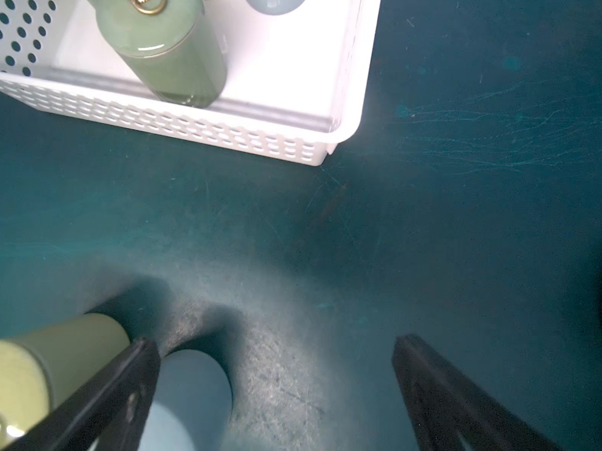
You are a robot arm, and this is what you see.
How far left or right, up or down, and forward or back must the fingertips move to reach the green canister at (156, 29)?
A. 87mm left / 116mm down / 160mm forward
B. 87mm left / 116mm up / 160mm forward
C. 87mm right / 116mm up / 160mm forward
D. 87mm right / 116mm down / 160mm forward
B. 87mm left / 116mm up / 160mm forward
Robot, how far forward along the gripper's pointing direction is the white perforated basket at (26, 45) from your fingertips?
A. 382mm
B. 235mm
C. 619mm
B. 235mm
how much do we translate the arm in the plane normal to the approach direction to target the white perforated basket at (26, 45)
A. 250mm right / 114mm up
B. 250mm right / 114mm down
C. 250mm left / 114mm up
D. 250mm left / 114mm down
C. 250mm left / 114mm up
